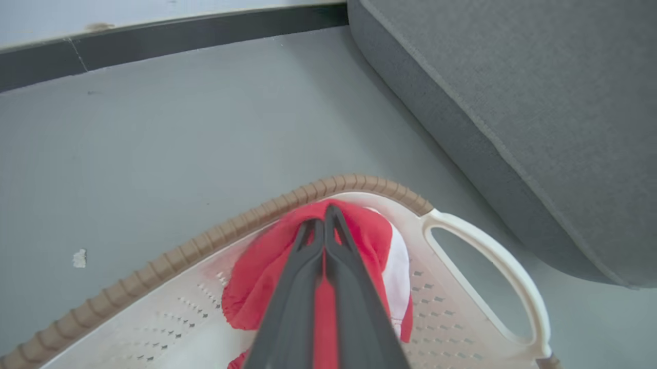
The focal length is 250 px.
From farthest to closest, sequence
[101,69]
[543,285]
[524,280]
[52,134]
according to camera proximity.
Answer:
[543,285] > [101,69] > [52,134] > [524,280]

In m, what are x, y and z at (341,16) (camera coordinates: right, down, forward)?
(0.027, -0.301, 0.454)

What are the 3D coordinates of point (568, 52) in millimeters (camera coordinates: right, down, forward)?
(205, -108, 200)

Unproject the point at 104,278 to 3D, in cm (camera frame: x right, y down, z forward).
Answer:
(-19.3, 8.6, 20.9)

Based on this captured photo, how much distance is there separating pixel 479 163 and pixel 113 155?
0.42 m

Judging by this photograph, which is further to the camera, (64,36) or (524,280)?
(64,36)

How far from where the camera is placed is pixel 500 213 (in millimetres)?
333

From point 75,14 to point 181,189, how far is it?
22.2 centimetres

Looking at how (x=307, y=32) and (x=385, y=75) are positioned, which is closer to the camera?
(x=385, y=75)

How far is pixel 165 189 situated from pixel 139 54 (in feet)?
0.66

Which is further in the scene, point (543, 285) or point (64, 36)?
point (543, 285)

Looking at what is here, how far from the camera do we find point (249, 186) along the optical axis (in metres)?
0.29

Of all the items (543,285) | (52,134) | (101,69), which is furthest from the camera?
(543,285)

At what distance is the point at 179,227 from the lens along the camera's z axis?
0.25m

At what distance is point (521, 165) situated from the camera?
0.868 ft

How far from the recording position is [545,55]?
212 millimetres

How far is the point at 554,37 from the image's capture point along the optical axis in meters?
0.20

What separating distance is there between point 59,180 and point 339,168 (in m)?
0.29

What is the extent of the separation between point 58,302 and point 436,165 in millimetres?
464

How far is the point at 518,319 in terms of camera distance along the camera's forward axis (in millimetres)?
327

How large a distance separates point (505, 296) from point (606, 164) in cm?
22.0

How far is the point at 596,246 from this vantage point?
24.1cm

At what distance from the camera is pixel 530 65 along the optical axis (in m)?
0.22
